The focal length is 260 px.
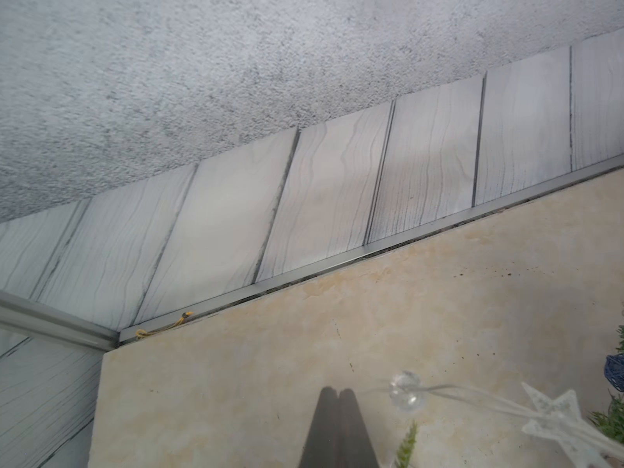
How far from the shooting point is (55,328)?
39.7cm

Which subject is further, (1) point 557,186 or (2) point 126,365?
(1) point 557,186

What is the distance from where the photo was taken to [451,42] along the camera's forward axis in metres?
0.28

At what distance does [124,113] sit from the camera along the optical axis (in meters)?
0.25

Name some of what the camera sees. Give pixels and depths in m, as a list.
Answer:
- back wall rail [432,226]: 0.493 m
- round bulb [406,390]: 0.356 m

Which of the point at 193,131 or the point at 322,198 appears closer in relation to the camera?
the point at 193,131

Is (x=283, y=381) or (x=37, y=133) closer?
(x=37, y=133)

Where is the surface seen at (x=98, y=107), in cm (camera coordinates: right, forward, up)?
(-17.8, 24.0, 9.9)

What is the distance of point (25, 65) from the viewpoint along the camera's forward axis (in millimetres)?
210

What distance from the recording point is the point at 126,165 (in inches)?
11.00

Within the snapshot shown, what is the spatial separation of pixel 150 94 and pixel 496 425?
0.52 meters

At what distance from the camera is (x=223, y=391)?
15.55 inches

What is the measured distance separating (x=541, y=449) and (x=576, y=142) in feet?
1.55

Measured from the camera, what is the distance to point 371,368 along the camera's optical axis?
0.38 meters

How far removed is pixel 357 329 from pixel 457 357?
5.96 inches

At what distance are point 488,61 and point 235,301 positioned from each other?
1.599 ft

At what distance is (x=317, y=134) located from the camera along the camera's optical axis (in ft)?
1.03

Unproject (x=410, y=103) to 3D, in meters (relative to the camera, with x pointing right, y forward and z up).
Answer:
(0.121, 0.317, 0.146)
